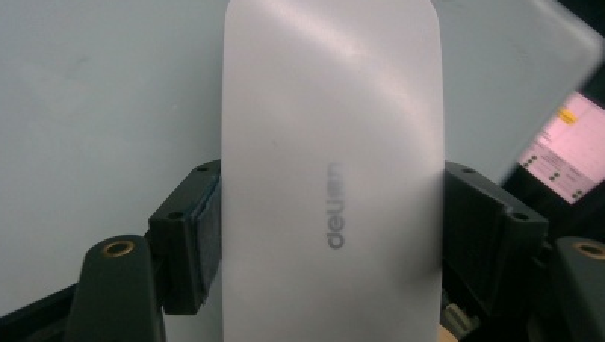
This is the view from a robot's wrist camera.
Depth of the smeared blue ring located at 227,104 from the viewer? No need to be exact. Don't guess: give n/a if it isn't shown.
n/a

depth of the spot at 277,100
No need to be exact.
Looks like 91 millimetres.

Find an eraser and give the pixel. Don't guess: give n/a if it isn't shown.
331,174

